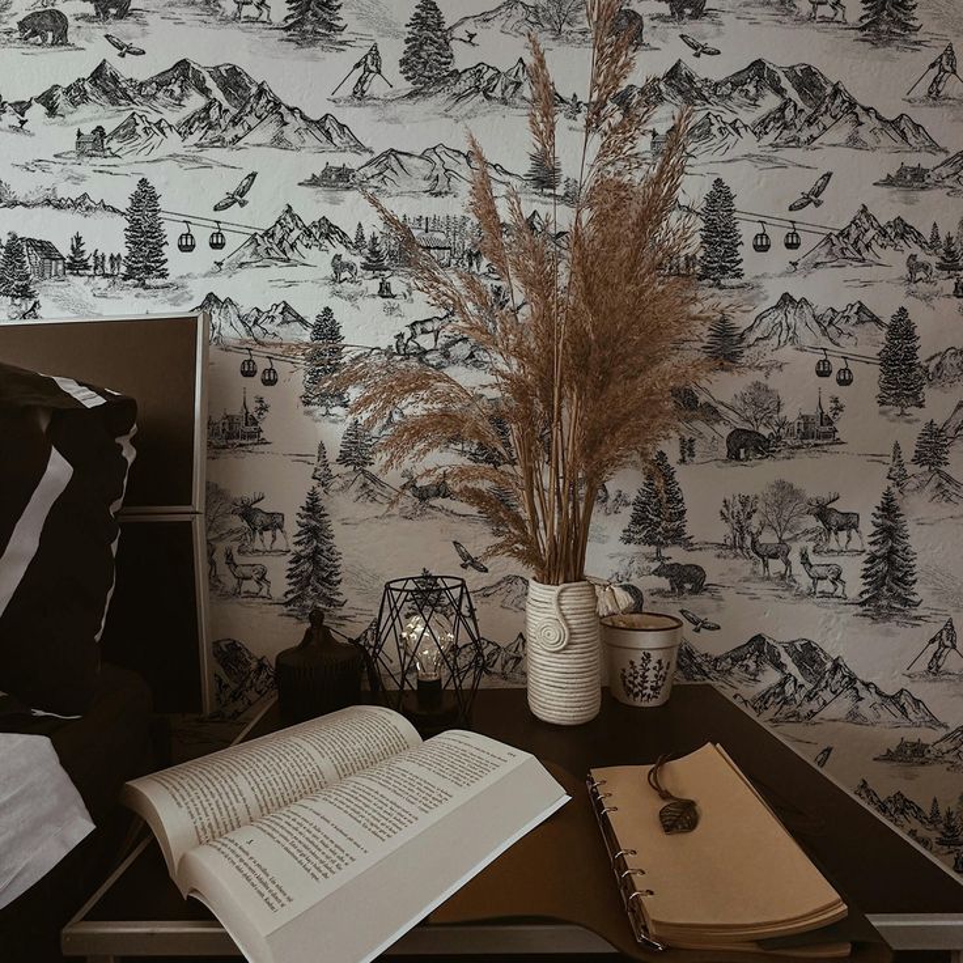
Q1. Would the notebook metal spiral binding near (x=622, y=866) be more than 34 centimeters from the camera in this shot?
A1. Yep

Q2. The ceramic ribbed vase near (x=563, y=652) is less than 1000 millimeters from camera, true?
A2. Yep

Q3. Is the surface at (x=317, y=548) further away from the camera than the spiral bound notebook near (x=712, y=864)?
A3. Yep

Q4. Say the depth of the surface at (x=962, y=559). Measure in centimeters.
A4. 96.8 centimeters

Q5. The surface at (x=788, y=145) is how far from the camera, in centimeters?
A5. 95.2 centimeters

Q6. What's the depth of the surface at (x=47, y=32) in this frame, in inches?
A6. 37.5 inches

